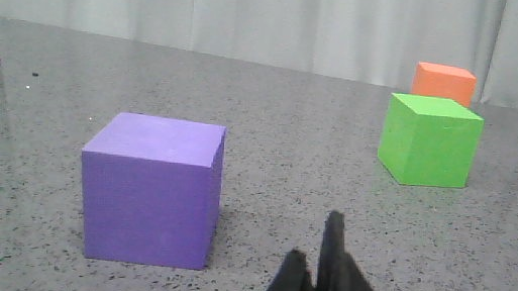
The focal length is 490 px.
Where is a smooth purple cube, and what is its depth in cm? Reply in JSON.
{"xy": [152, 191], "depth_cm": 23.9}
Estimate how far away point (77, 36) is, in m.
0.704
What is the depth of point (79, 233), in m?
0.271
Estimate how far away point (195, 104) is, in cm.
51.5
